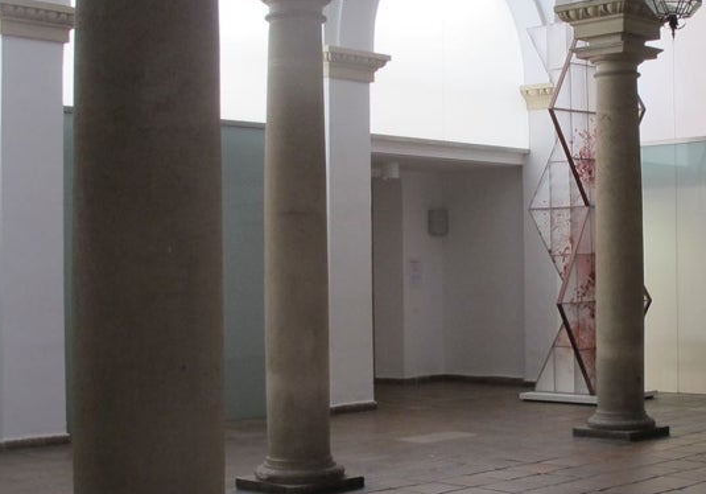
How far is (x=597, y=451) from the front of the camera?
11.6 meters

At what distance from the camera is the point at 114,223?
4109 mm

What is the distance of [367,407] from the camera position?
15.7 meters

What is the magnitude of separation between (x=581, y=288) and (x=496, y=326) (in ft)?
14.3

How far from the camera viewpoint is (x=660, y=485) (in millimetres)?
9620

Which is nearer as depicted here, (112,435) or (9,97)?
(112,435)

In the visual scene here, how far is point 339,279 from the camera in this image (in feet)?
50.8

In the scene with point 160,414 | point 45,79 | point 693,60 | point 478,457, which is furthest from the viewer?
point 693,60

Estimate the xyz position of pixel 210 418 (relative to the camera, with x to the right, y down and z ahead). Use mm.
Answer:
(-444, 540, 4199)

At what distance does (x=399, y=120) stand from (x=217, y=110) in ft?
45.3

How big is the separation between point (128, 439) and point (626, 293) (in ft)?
29.1

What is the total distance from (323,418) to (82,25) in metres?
5.94

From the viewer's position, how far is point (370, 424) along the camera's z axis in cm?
1423

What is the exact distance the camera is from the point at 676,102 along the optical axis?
1756cm

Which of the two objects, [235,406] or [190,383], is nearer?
[190,383]

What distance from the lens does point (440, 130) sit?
60.3 feet

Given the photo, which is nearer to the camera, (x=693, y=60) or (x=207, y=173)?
(x=207, y=173)

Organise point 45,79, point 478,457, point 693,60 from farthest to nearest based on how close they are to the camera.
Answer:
point 693,60 → point 45,79 → point 478,457

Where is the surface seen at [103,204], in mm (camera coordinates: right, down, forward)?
(-758, -133, 4127)

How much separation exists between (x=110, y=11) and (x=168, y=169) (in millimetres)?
523

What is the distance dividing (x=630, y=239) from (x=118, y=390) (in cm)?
897

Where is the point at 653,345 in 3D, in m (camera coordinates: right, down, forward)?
(4.24, 1.39, 17.97)

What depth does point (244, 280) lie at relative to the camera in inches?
607
